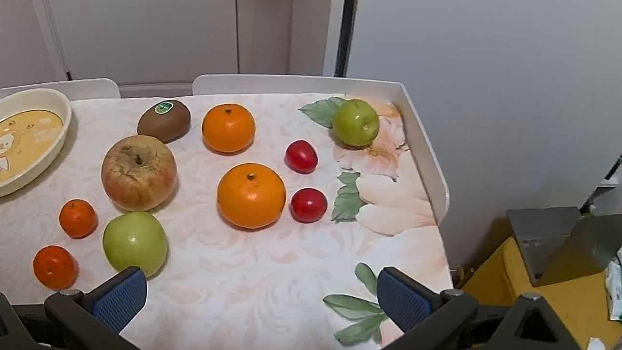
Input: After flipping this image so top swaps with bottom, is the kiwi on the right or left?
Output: Left
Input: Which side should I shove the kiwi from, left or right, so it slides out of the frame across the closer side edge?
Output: Right
